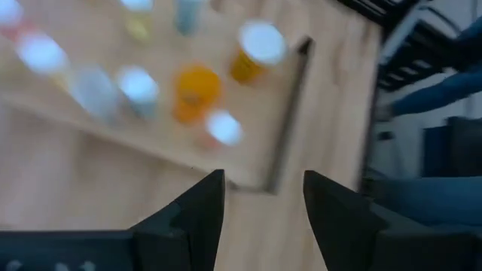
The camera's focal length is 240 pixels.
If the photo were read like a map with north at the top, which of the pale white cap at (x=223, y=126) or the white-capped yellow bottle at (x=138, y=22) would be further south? the pale white cap
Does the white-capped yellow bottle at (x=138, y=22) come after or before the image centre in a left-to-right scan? before
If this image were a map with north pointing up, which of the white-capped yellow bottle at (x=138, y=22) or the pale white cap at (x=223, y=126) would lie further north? the white-capped yellow bottle
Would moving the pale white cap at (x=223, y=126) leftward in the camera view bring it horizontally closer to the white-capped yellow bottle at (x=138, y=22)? yes
